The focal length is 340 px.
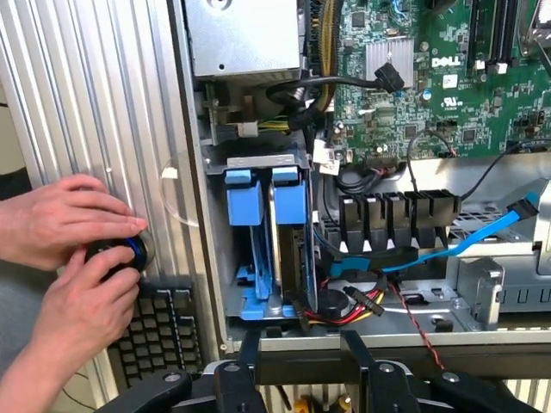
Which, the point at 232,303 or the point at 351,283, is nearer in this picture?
the point at 232,303

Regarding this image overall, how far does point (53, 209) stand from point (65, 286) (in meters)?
0.079

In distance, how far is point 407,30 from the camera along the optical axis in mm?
313

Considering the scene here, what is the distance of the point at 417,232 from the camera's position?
11.51 inches

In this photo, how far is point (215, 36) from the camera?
0.631ft

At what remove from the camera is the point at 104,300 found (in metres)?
0.347

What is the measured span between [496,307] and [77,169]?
0.442 meters

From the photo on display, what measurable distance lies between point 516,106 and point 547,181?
101mm

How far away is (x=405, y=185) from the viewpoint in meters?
0.371

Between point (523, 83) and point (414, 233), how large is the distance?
18.7 centimetres

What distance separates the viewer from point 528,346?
238 mm

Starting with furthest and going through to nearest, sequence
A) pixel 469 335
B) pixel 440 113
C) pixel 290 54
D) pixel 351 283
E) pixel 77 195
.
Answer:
pixel 77 195
pixel 440 113
pixel 351 283
pixel 469 335
pixel 290 54

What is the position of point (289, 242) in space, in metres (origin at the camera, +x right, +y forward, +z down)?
(0.011, 0.242, 0.023)

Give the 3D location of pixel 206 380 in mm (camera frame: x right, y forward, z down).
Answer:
(-20, 97, 49)

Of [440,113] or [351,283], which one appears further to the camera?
[440,113]

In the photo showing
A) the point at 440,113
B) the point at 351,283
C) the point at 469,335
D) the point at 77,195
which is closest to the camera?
the point at 469,335

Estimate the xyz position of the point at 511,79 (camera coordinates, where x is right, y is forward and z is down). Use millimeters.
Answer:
(227, 321, -126)

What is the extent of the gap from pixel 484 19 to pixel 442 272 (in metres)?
0.223

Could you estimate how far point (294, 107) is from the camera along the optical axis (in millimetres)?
340

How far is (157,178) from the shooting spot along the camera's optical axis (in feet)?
1.304

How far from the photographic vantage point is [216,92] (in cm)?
23.0

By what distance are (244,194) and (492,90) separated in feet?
0.893

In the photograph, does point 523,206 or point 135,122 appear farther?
point 135,122
